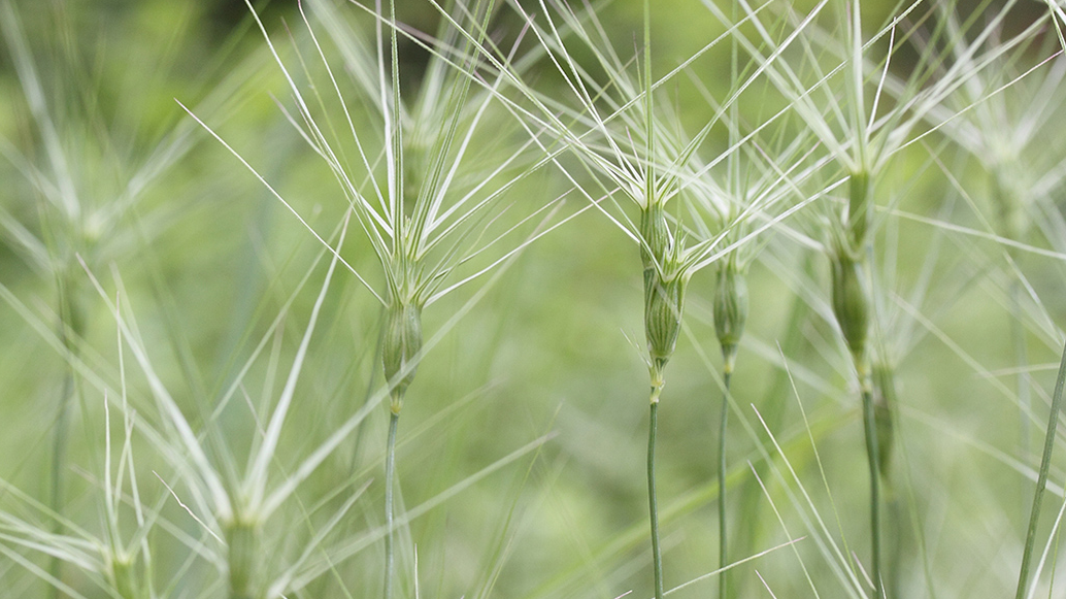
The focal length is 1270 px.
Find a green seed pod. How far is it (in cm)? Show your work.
Location: (851, 299)
Endpoints: (842, 246), (860, 364)
Span in the image = sqrt((860 - 842)^2 + (364 - 246)^2) = 119 px
Real span: about 1.3 cm
Depth = focal length * real span / span in the image = 1270 * 1.3 / 119 = 13.9 cm
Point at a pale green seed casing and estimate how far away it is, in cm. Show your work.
Location: (660, 291)
Endpoints: (658, 204), (660, 390)
Span in the image = sqrt((660 - 658)^2 + (390 - 204)^2) = 186 px
Real span: about 1.9 cm
Depth = focal length * real span / span in the image = 1270 * 1.9 / 186 = 13.0 cm
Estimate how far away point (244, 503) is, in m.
0.112
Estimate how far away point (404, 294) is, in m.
0.130
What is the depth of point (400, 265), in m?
0.132
